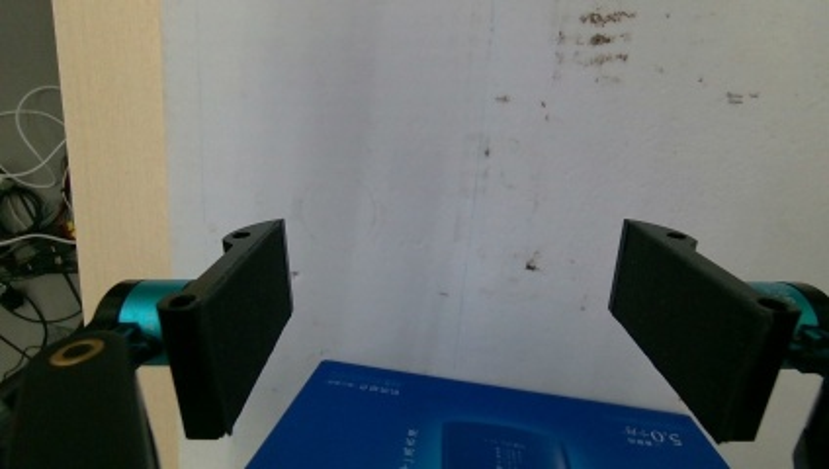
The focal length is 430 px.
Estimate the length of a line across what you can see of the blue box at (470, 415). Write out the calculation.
Real size ≈ 24.9 cm
Edges: (284, 415), (681, 415)
Size in pixels = 681 − 284 = 397 px
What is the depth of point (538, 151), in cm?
25.0
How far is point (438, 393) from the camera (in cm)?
26.9
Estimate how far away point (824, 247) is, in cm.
24.2
